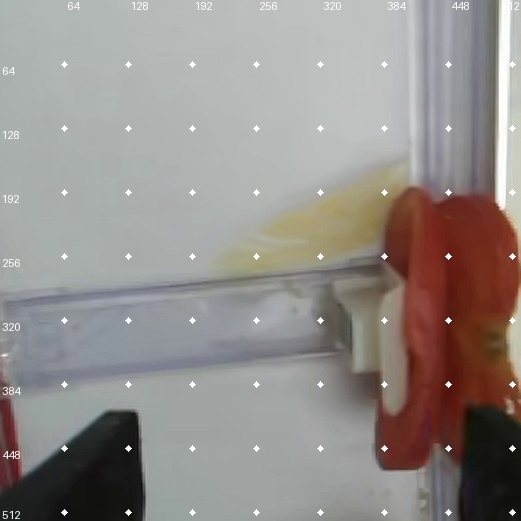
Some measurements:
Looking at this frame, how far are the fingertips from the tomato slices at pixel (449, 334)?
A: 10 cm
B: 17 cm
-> A
